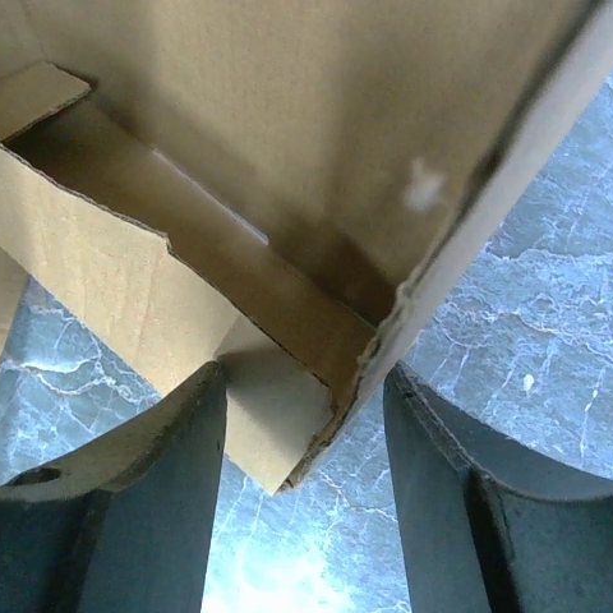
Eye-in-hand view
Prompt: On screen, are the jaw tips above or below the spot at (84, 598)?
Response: Above

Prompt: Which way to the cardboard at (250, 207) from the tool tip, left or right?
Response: Left

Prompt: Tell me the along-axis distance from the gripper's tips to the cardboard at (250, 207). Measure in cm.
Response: 6.1cm

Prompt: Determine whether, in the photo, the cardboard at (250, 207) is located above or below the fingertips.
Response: Above

